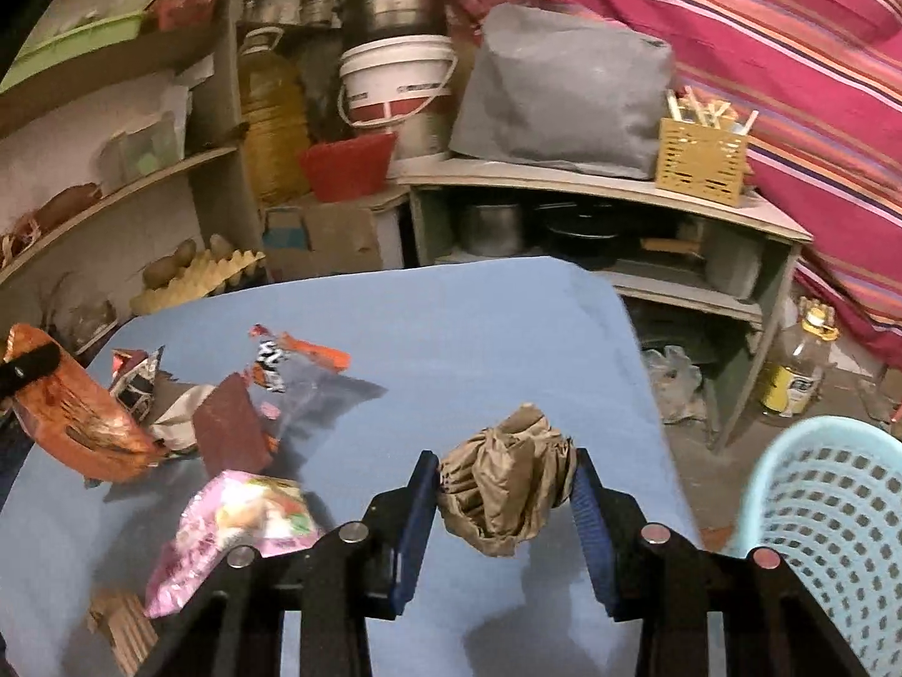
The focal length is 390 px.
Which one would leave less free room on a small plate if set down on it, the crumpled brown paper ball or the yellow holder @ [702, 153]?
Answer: the yellow holder
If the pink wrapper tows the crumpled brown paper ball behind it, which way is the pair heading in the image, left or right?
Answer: left
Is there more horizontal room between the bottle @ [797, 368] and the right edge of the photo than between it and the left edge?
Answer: no
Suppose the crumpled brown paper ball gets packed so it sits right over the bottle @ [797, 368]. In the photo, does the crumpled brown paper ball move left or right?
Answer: right
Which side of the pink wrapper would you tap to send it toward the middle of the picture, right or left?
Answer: left
